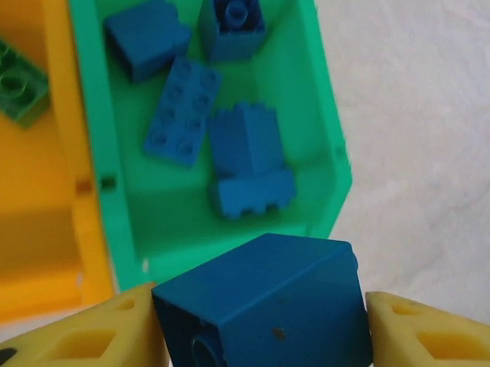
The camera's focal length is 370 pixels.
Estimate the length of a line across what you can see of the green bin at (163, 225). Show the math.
Physical span ≈ 11.8 cm
Edges: (88, 121), (329, 84)
Apparent span = sqrt((329 - 88)^2 + (121 - 84)^2) = 244 px
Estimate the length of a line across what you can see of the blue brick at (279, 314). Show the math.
Physical span ≈ 4.8 cm
Edges: (157, 314), (366, 314)
Apparent span = 366 - 157 = 209 px
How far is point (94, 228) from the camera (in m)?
0.148
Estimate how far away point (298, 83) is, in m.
0.209
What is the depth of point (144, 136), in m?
0.231
